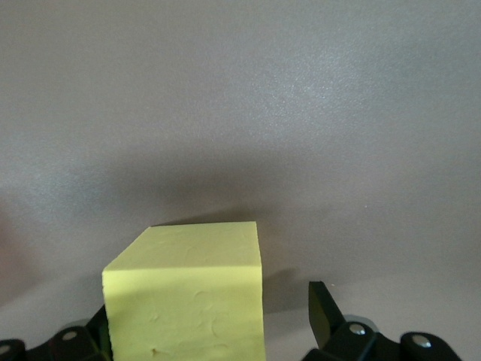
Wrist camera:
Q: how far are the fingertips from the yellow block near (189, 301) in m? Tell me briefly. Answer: Looks like 0.059 metres.
